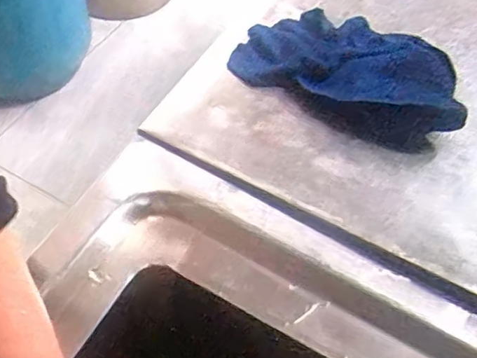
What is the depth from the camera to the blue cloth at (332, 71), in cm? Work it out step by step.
Opposite edges: (237, 45), (465, 120)
Physical size parallel to the image plane ≈ 20.1 cm
Apparent size = √((465 − 237)² + (120 − 45)²) = 240 px
Focal length ≈ 550 px
Depth = focal length × physical size / apparent size = 550 × 20.1 / 240 = 46.1 cm
